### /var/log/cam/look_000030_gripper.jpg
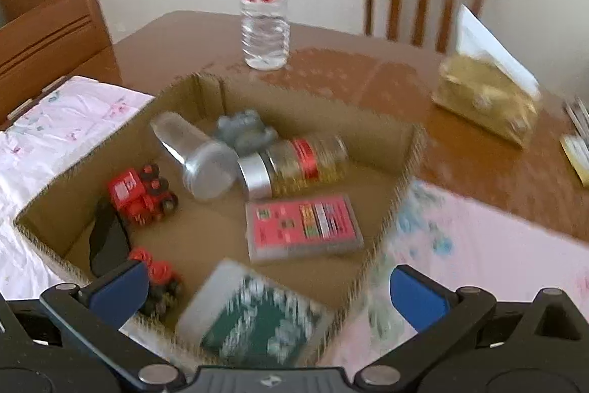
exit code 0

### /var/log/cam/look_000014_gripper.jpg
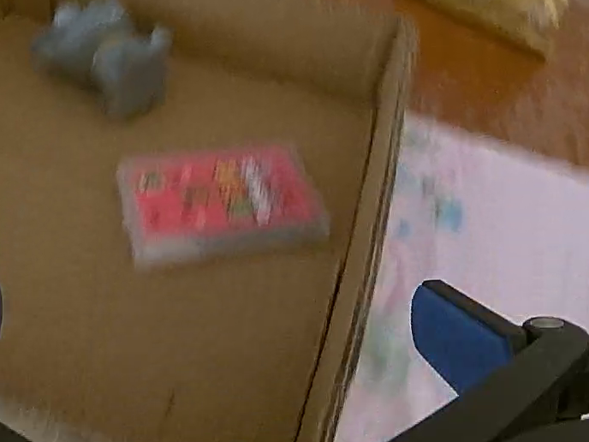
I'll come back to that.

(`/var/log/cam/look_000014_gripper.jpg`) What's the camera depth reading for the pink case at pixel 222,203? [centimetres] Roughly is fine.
Close to 28 centimeters.
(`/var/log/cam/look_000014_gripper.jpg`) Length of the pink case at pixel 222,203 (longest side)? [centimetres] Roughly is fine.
Looks like 9 centimeters.
